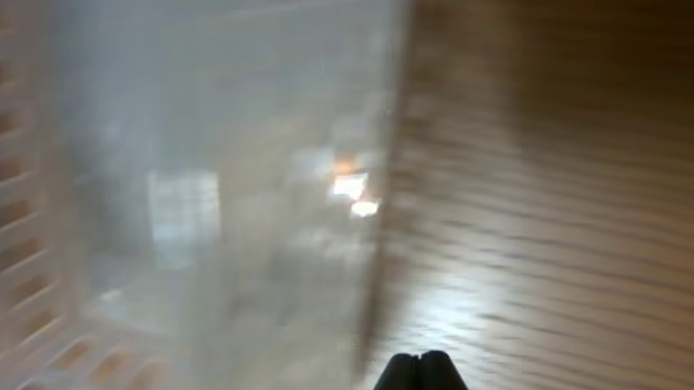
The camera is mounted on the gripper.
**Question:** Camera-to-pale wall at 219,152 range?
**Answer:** Around 15.7cm.

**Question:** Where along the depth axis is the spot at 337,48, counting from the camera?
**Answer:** I'd estimate 13.3cm.

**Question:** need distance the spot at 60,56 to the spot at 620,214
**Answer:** I'd say 16.0cm.

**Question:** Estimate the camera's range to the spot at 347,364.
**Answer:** Looks like 17.1cm.

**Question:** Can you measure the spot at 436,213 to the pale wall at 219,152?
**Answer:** 6.4cm or so.

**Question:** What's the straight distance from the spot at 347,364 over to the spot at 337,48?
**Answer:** approx 9.8cm

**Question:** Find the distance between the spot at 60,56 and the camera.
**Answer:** It's about 16.4cm away.

